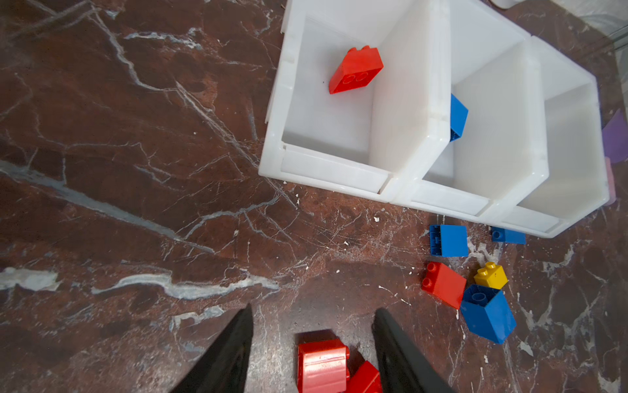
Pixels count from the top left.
Query: Estimate the width of the red square lego at x=443, y=283: is it below 6 centimeters? True or false?
Result: true
Query: Looking at this image, is the yellow lego at x=489, y=277 too wide for a gripper whose fingers open to 6 centimeters? True or false?
Result: false
